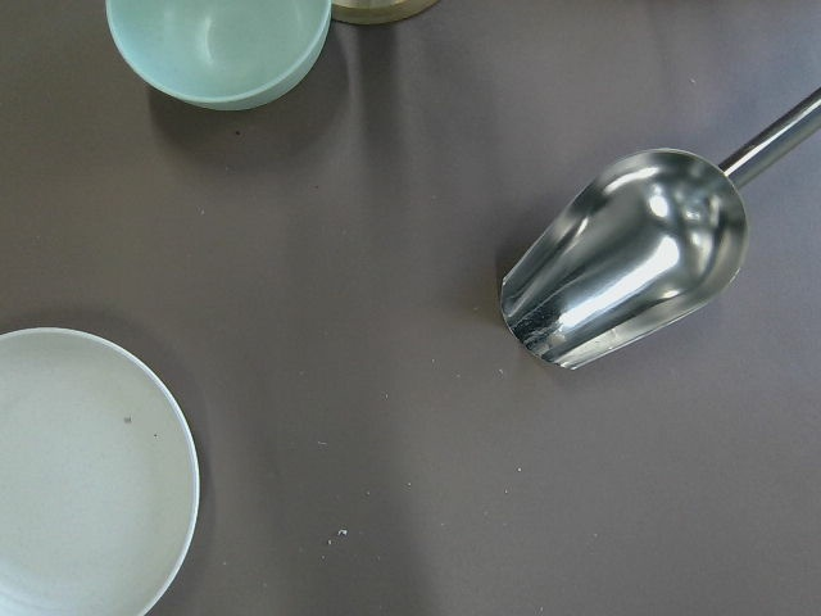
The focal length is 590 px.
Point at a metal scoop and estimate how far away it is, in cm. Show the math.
Position in the image: (629, 263)
Endpoints: (635, 154), (711, 298)
Span in the image = sqrt((711 - 635)**2 + (298 - 154)**2) = 163 px
Physical span ~ 9.4 cm
Depth = focal length * physical span / span in the image = 590 * 9.4 / 163 = 34.0 cm
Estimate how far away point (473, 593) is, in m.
0.371
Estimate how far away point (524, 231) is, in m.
0.384
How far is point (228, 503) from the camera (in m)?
0.382
